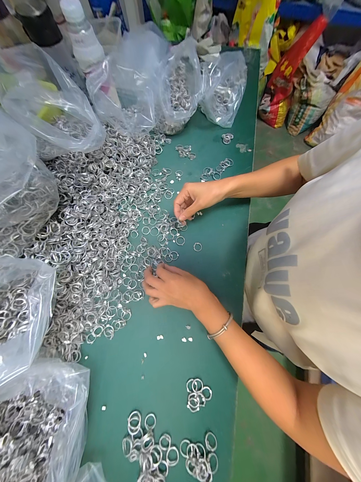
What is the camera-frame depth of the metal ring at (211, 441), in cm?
26.6
